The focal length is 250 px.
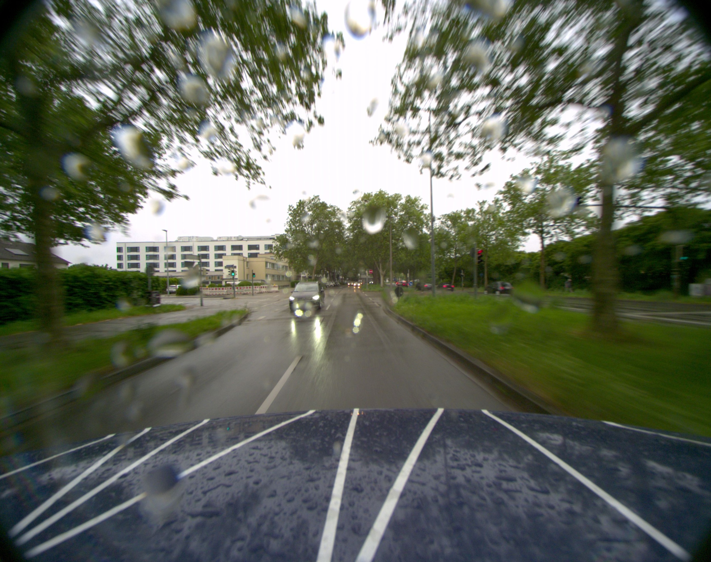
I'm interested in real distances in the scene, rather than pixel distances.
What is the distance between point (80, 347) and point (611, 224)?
41.1 ft

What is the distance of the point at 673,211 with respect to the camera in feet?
49.3

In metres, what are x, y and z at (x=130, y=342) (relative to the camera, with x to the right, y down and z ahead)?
(-5.73, 1.49, 6.32)

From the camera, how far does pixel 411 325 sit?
8.14m

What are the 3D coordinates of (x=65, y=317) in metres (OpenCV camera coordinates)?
(-13.69, 1.56, 11.75)

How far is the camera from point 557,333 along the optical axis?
6.83 m

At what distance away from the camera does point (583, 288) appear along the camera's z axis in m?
26.8

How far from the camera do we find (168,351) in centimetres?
602

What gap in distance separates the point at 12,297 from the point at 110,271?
22.5 ft

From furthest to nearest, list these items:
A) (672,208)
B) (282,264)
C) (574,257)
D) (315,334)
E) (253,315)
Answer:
(282,264), (574,257), (672,208), (253,315), (315,334)

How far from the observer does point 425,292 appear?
38.0 m

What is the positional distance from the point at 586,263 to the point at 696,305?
1299 centimetres

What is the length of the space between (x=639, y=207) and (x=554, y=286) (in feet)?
52.9

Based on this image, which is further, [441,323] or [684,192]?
[684,192]

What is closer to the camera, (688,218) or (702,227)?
(688,218)

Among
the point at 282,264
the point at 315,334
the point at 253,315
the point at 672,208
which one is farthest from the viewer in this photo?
the point at 282,264

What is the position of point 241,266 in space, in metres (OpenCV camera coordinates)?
(-23.76, -3.60, 51.45)

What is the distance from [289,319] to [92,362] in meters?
7.28

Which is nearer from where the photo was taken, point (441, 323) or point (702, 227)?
point (441, 323)

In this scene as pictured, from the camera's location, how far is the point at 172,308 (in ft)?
50.0

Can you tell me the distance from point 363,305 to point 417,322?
1041 cm

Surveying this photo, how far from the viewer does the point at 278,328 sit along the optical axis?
9.59m

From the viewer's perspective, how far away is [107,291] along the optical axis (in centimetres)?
1426
